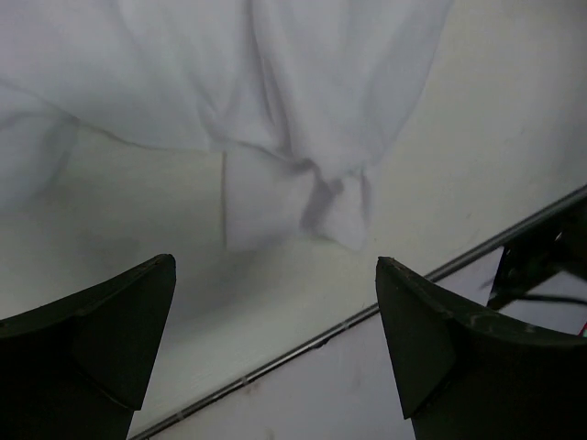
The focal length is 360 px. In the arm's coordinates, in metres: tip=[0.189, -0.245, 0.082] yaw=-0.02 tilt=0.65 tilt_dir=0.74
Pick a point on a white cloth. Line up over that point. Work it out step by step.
White cloth: pixel (304, 87)
Going straight down, the gripper lands at: (215, 203)
Error right in the picture: about 0.057 m
Error up in the picture: about 0.060 m
Picture right, in the arm's axes = (cos(yaw), sin(yaw)) = (cos(-0.02), sin(-0.02)) = (1.000, -0.020)
Picture up, in the arm's axes = (-sin(yaw), cos(yaw)) = (0.020, 1.000)
Move = error right * picture right + error up * picture up = 0.057 * (1.000, -0.020) + 0.060 * (0.020, 1.000) = (0.058, 0.059) m
New position = tip + move = (0.189, -0.245) + (0.058, 0.059) = (0.247, -0.186) m
Distance to move = sqrt(0.058^2 + 0.059^2) = 0.083 m
Lined up already (within 0.02 m)? 0.083 >= 0.02, so no
